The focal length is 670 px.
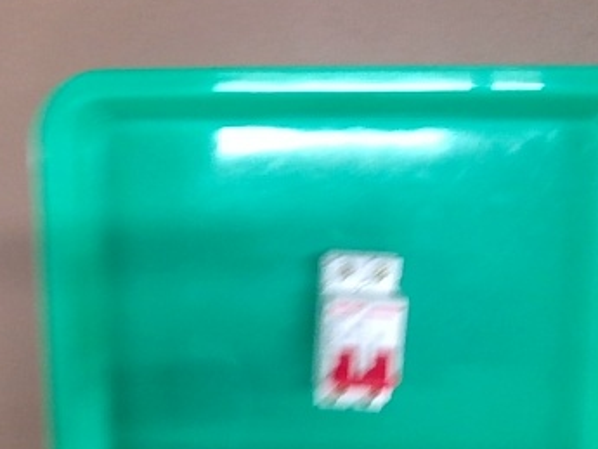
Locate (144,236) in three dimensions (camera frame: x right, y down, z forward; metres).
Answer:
(-0.089, 0.007, 0.382)

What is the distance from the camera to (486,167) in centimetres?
38.4

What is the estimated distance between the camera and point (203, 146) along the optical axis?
1.245 feet

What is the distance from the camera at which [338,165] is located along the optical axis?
15.06 inches

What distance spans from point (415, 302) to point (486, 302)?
0.041 meters

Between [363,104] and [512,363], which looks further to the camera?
[512,363]

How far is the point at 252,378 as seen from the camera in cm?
39.0

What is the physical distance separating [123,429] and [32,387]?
0.061m

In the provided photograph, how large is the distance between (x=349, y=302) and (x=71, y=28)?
0.702 feet

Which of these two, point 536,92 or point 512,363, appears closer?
point 536,92

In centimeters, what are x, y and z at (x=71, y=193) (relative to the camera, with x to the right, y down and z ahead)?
(-12.3, -1.7, 35.7)

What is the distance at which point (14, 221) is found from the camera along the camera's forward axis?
379 mm

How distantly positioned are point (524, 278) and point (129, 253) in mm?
227

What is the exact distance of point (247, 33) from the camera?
14.80 inches

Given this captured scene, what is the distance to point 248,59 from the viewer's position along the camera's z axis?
14.85 inches

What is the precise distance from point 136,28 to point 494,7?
0.195 m

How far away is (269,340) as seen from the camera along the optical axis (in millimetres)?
389

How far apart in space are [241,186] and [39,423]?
18.9 cm

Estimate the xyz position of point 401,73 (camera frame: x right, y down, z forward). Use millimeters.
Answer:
(51, -76, 352)

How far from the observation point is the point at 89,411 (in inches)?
14.82
